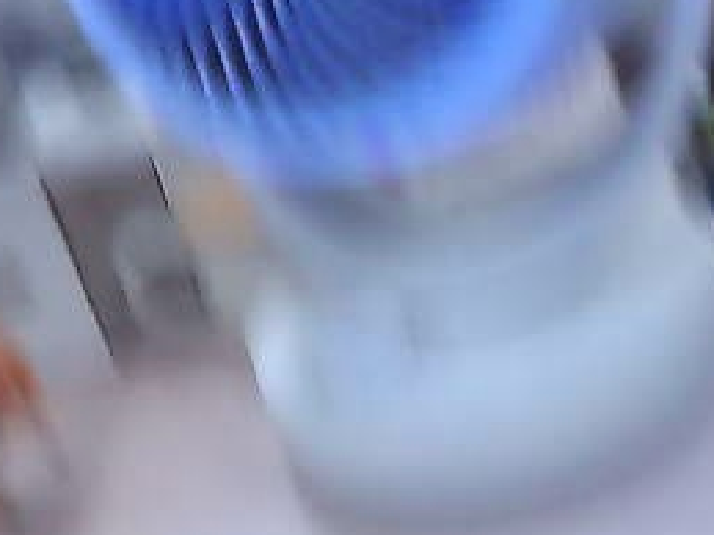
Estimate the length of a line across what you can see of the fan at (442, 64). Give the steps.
Actual span ≈ 20.5 cm
Edges: (120, 76), (704, 55)
Span in the image = sqrt((704 - 120)^2 + (76 - 55)^2) = 584 px
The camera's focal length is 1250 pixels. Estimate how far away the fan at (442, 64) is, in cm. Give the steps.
Depth = focal length * actual span / span in the image = 1250 * 20.5 / 584 = 43.9 cm
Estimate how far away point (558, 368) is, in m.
0.474
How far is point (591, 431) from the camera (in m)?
0.461
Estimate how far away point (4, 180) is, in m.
0.644
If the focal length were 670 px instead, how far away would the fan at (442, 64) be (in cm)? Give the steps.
Depth = focal length * actual span / span in the image = 670 * 20.5 / 584 = 23.5 cm
